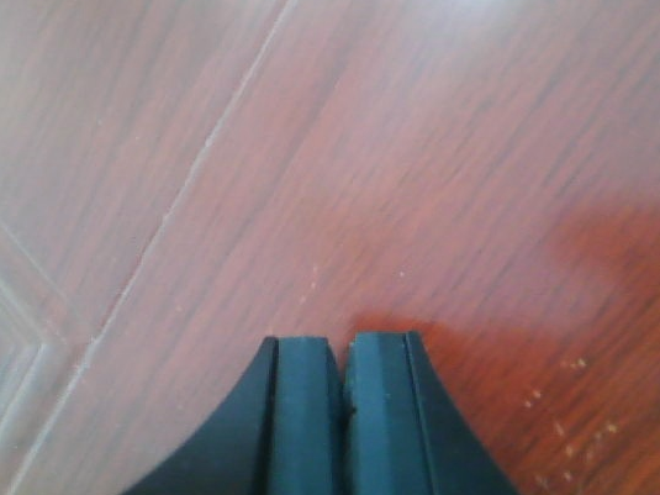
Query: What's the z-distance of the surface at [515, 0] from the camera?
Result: 117 mm
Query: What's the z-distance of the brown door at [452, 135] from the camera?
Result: 124 mm
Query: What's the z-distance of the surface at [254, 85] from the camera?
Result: 145 mm
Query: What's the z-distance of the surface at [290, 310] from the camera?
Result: 142 mm
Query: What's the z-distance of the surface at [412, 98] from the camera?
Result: 127 mm
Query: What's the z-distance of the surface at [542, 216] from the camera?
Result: 117 mm
